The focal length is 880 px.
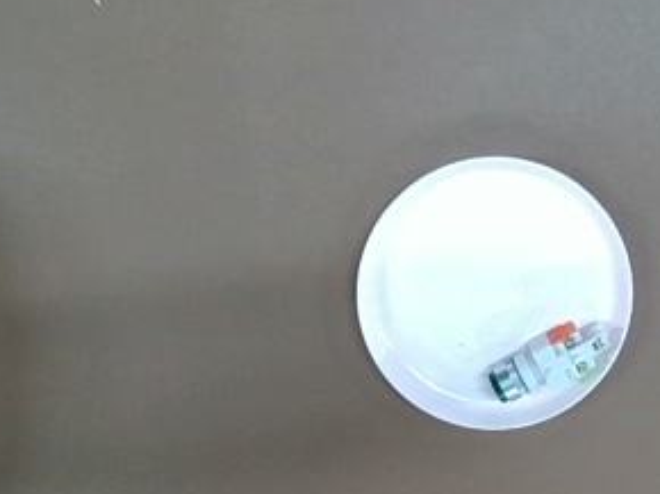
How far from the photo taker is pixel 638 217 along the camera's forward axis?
582mm

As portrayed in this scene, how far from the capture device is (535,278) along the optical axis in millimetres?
596

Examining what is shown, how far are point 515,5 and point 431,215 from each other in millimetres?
145

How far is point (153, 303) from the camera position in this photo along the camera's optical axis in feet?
2.102

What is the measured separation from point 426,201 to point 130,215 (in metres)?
0.201

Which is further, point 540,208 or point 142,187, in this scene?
point 142,187

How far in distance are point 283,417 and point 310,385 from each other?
3.1cm

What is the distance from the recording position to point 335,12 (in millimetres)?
599

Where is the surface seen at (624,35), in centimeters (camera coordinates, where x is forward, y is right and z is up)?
(57.0, 19.1, 13.8)

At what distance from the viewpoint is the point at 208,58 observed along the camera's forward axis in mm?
615

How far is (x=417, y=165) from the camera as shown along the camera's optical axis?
0.602 m

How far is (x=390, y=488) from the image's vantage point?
631 millimetres

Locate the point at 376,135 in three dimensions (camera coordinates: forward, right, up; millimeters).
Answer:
(604, 33, 73)

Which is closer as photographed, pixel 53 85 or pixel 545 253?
pixel 545 253

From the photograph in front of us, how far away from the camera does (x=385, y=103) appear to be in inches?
23.64

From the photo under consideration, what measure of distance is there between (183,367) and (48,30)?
0.774 ft

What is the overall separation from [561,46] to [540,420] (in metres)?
0.249

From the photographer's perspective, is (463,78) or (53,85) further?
(53,85)

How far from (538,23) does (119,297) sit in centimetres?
33.9

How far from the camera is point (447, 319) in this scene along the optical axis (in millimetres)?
607

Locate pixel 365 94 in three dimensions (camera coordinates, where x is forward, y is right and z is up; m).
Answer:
(0.602, 0.025, 0.099)
